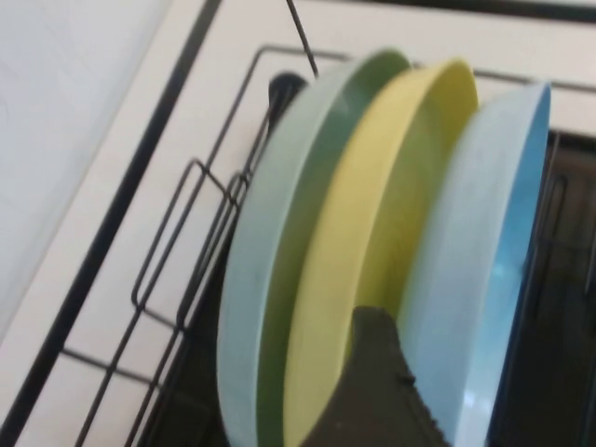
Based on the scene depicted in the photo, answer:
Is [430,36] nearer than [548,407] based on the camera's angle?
No

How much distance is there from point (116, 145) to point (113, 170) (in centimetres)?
2.6

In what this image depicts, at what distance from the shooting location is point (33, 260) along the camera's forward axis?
52.6cm

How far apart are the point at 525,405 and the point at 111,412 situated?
29.1cm

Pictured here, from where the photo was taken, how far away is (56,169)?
526 millimetres

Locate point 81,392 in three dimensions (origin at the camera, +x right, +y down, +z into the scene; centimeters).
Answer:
(-17.5, 13.1, 45.7)

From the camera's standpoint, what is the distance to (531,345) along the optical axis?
322mm

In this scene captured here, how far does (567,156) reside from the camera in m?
0.352

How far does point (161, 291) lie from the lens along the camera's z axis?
0.454 m

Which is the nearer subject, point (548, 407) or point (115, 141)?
point (548, 407)

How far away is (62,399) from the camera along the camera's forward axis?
46.2 centimetres

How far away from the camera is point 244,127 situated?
48.2 cm

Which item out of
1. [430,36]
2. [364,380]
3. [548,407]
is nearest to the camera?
[364,380]

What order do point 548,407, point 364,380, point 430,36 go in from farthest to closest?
point 430,36 → point 548,407 → point 364,380

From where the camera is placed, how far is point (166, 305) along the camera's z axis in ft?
1.466

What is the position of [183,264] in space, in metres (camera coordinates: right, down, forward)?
(-0.093, 0.028, 0.455)

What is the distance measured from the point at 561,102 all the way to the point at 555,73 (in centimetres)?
2.9

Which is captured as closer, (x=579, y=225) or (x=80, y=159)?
(x=579, y=225)

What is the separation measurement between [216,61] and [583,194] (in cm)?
34.3

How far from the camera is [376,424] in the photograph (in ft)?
0.234

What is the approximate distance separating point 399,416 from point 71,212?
0.525 m

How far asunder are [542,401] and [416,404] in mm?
269

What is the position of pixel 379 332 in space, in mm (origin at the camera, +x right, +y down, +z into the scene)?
(14, 18, 100)
